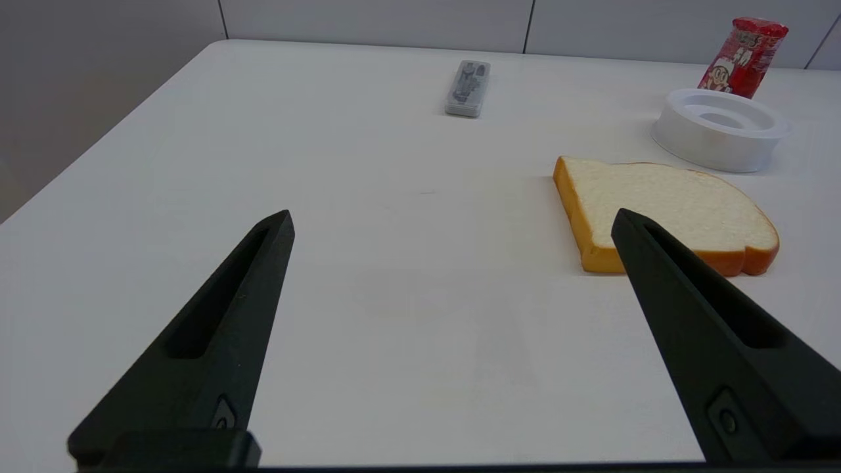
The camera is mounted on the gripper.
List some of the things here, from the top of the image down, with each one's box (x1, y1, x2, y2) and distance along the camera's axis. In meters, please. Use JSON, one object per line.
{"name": "gray remote control", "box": [445, 60, 490, 117], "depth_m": 0.429}
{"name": "bread slice", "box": [554, 156, 779, 276], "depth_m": 0.282}

